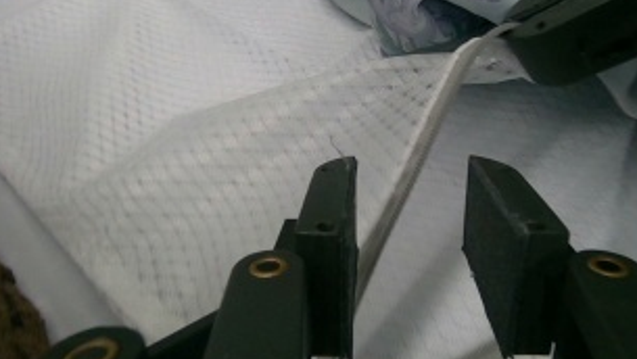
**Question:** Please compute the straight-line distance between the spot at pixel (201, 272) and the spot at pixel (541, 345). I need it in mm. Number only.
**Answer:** 130

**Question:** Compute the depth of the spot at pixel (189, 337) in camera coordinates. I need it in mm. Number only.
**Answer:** 71

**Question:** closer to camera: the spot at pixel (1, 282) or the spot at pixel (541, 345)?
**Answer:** spot at pixel (541, 345)

